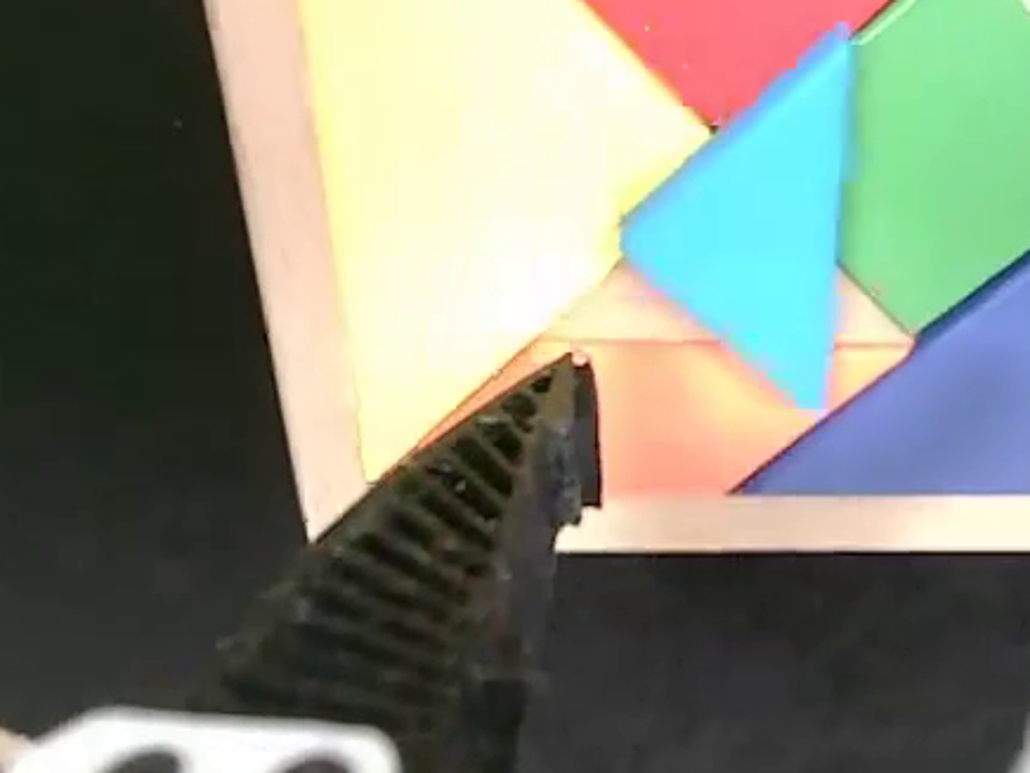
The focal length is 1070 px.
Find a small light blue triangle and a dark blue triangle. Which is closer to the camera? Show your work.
Small light blue triangle: pixel (754, 223), depth ≈ 12.4 cm
Dark blue triangle: pixel (979, 395), depth ≈ 14.7 cm
Depths: 12.4 < 14.7
Closer: small light blue triangle
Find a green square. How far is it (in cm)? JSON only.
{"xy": [983, 143], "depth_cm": 12.8}
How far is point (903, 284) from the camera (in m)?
0.137
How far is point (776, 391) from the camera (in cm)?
14.5
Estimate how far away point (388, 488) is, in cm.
10.2
